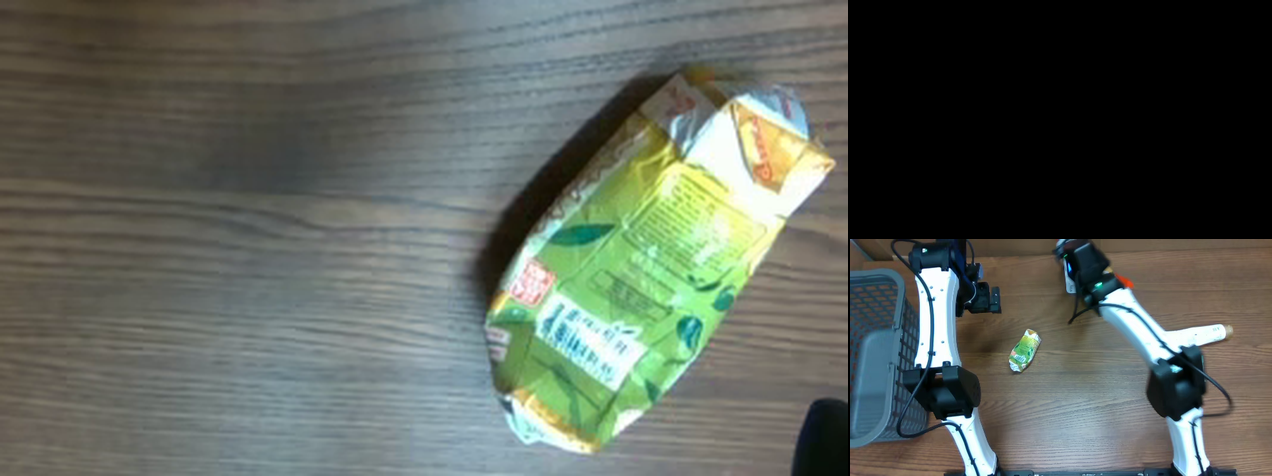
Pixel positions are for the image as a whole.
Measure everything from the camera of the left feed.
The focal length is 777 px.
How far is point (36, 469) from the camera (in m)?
0.327
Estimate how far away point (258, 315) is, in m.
0.303
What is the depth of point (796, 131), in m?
0.233
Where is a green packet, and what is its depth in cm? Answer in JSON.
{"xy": [658, 262], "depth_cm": 24.3}
